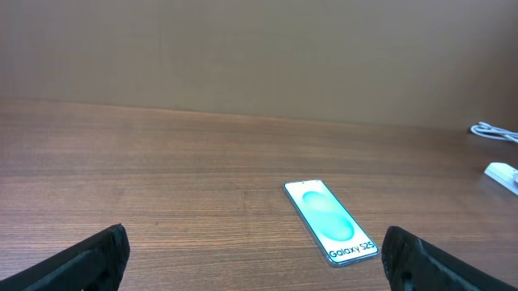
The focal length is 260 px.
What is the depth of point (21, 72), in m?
0.50
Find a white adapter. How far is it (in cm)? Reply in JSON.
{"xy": [498, 170], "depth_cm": 53.0}
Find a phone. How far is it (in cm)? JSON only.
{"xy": [346, 245], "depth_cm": 31.7}
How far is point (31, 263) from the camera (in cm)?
24.8
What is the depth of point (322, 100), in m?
0.65
